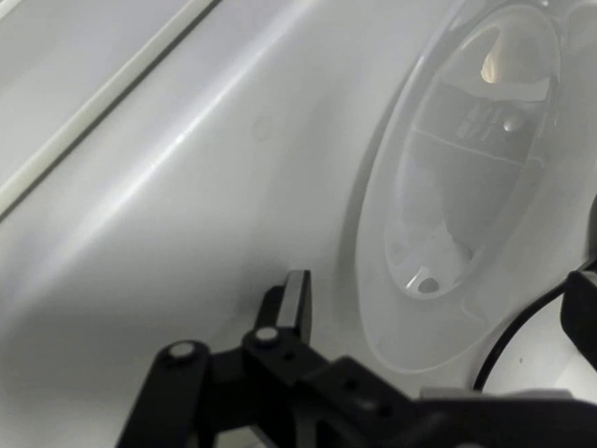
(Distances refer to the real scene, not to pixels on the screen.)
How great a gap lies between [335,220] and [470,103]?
0.246 feet

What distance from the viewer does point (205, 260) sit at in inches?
5.08

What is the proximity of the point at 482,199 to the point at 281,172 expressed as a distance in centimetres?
12.4

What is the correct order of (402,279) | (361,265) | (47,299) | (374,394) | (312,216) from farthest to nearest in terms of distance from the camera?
(402,279) → (361,265) → (312,216) → (47,299) → (374,394)

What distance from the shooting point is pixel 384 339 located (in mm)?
206

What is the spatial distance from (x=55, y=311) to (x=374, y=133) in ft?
0.333

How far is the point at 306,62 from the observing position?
12.4 cm

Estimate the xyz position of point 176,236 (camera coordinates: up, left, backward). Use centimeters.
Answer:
(-0.3, 3.0, -12.1)

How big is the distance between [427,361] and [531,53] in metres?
0.158

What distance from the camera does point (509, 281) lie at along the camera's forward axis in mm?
281

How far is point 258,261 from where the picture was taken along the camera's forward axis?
141 mm

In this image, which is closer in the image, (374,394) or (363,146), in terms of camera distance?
(374,394)

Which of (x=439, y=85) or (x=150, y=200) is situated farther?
(x=439, y=85)

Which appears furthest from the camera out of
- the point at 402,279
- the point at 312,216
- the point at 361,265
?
the point at 402,279

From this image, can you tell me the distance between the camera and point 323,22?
0.123 m

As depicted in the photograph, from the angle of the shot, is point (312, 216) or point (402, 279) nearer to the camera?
point (312, 216)

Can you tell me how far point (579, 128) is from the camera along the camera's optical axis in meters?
0.255

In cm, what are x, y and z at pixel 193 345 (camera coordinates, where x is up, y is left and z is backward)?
(-2.9, 2.5, -11.3)

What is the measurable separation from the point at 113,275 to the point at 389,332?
13.0cm

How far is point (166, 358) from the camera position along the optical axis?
10.9 centimetres

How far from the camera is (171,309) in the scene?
12.9 cm

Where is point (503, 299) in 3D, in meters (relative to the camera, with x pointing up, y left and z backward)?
(-0.048, -0.131, -0.285)

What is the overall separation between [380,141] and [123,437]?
4.40 inches
